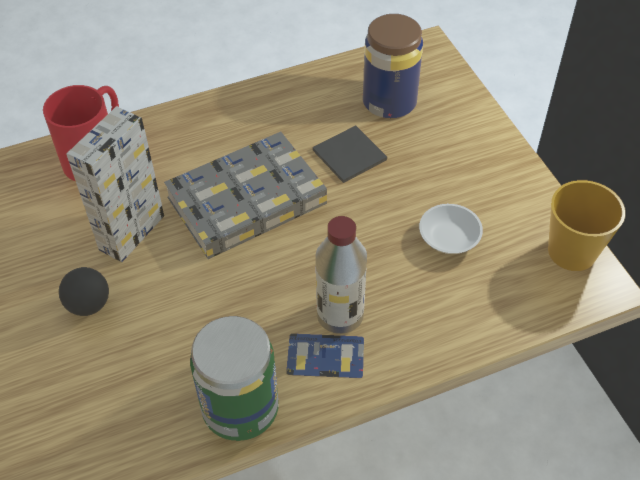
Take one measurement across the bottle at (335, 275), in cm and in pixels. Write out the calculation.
Real span ≈ 5.3 cm
Opposite edges: (316, 275), (365, 275)
Span in pixels = 365 - 316 = 49 px
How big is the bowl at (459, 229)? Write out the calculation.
Real span ≈ 7.6 cm
Opposite edges: (420, 229), (482, 229)
Span in pixels = 482 - 420 = 62 px
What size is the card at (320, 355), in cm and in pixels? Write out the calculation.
Real span ≈ 8.5 cm
Opposite edges: (288, 354), (363, 357)
Span in pixels = sqrt((363 - 288)^2 + (357 - 354)^2) = 75 px
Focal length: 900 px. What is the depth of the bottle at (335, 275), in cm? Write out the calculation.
Distance = focal length * real span / span in pixels = 900 * 5.3 / 49 = 97.3 cm
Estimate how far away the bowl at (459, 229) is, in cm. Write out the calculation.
Distance = focal length * real span / span in pixels = 900 * 7.6 / 62 = 110.3 cm
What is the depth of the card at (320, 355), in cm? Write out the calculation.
Distance = focal length * real span / span in pixels = 900 * 8.5 / 75 = 102.0 cm
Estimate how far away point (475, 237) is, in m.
1.11
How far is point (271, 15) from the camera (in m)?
2.53
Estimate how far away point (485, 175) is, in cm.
118.9
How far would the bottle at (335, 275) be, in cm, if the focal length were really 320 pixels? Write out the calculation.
Distance = focal length * real span / span in pixels = 320 * 5.3 / 49 = 34.6 cm
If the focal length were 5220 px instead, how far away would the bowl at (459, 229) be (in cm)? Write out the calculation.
Distance = focal length * real span / span in pixels = 5220 * 7.6 / 62 = 639.9 cm
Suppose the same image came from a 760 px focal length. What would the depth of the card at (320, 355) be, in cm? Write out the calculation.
Distance = focal length * real span / span in pixels = 760 * 8.5 / 75 = 86.1 cm
